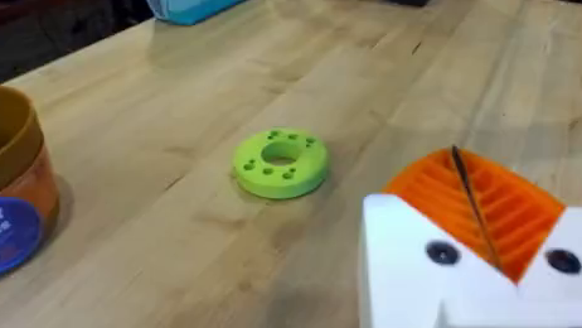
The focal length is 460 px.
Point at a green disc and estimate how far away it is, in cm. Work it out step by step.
Position in the image: (280, 157)
Endpoints: (233, 164), (328, 164)
Size in the image = 328 − 233 = 95 px
Actual size ≈ 8.6 cm
Distance from the camera = focal length × actual size ÷ size in the image = 460 × 8.6 ÷ 95 = 41.6 cm
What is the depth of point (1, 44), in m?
2.434
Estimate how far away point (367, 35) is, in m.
0.706
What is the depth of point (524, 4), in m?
0.840
